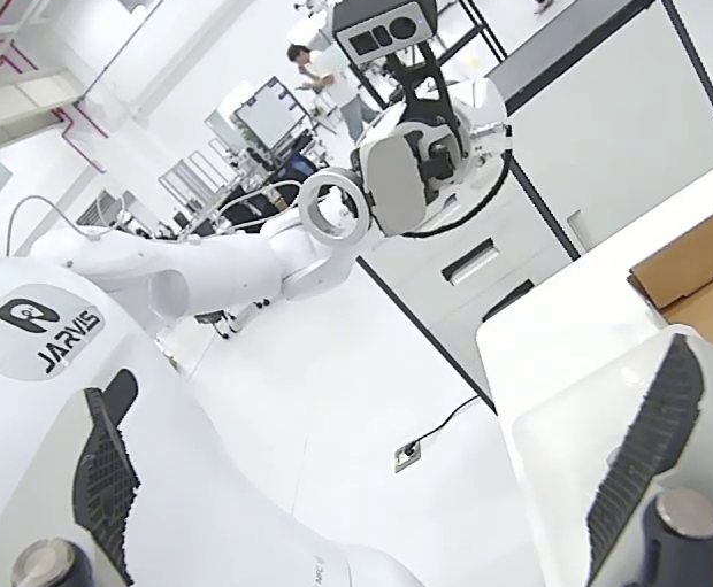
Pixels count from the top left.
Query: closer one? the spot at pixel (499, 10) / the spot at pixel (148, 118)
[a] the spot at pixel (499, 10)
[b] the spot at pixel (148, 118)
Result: [a] the spot at pixel (499, 10)
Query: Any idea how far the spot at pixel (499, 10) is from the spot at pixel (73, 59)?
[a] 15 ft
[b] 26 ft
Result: [a] 15 ft
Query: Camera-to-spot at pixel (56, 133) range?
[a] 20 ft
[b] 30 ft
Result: [a] 20 ft
